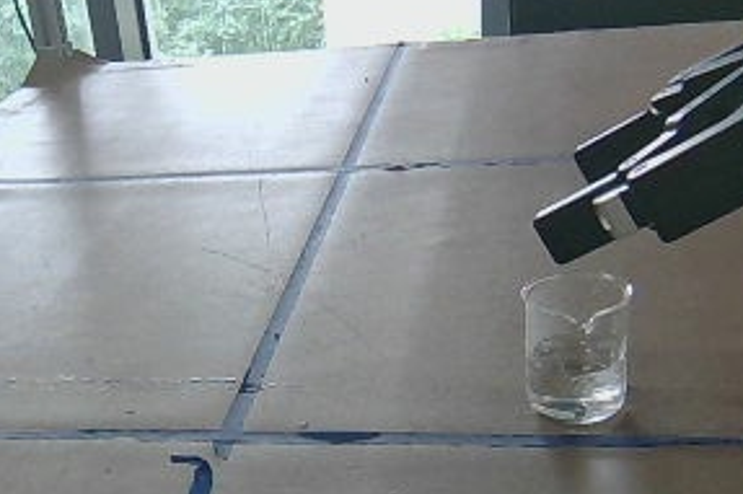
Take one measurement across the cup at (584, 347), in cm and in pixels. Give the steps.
True size ≈ 4.4 cm
Edges: (526, 347), (625, 347)
Size in pixels = 625 - 526 = 99 px
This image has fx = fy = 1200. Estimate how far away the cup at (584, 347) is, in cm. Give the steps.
Distance = focal length * true size / size in pixels = 1200 * 4.4 / 99 = 53.3 cm
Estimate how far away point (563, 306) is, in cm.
56.9
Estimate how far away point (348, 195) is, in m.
0.88
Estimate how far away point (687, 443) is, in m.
0.54
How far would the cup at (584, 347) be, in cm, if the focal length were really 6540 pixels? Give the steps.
Distance = focal length * true size / size in pixels = 6540 * 4.4 / 99 = 290.7 cm
